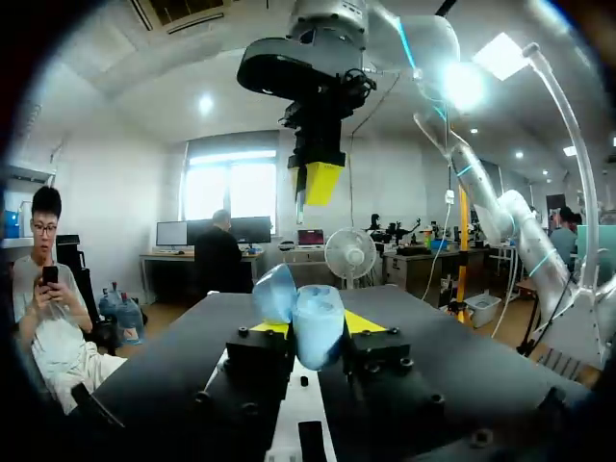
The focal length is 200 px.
Operator: Looking at this photo, what's the depth of point (425, 300)? I need it in feet. No need to be exact.
Robot: 5 ft
Operator: In terms of distance from the camera, does point (374, 369) exceed point (221, 206)? Answer yes or no.
Robot: no
Operator: Give the depth of point (241, 175) relative to the camera. I need it in feet. No need to be exact.
Robot: 9 ft
Operator: What's the camera's distance to point (387, 169)? I need it in feet. No need to be exact.
Robot: 9 ft
Operator: How far is point (357, 188) from where the picture was taken? I need it in feet. No need to be exact.
Robot: 9 ft
Operator: Less than 0.2 ft between the lens and point (288, 324)? Answer yes or no.
Robot: no
Operator: If you measured straight from point (241, 175) to point (288, 324) with a ruler, what would you get? I need it in feet. No need to be exact.
Robot: 10 ft
